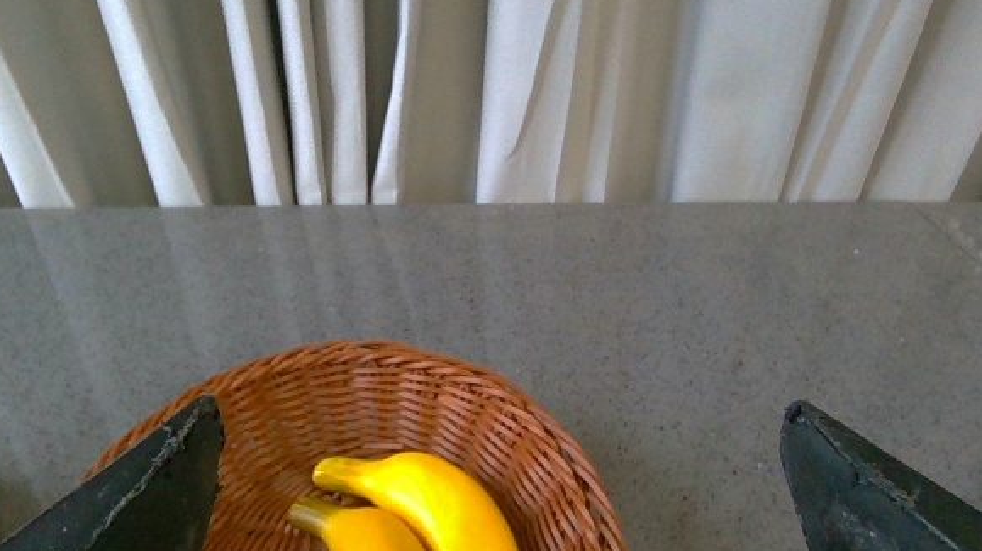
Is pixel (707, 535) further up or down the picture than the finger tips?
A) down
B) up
A
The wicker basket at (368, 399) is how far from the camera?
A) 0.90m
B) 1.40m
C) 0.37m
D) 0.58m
C
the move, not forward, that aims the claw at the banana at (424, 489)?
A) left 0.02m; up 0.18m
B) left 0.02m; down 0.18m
B
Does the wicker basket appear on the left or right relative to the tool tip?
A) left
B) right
A
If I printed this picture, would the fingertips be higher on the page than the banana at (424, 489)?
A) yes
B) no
A
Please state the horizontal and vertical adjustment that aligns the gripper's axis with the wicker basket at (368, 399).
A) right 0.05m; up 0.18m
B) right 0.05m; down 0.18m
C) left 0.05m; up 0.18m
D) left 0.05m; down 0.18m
D
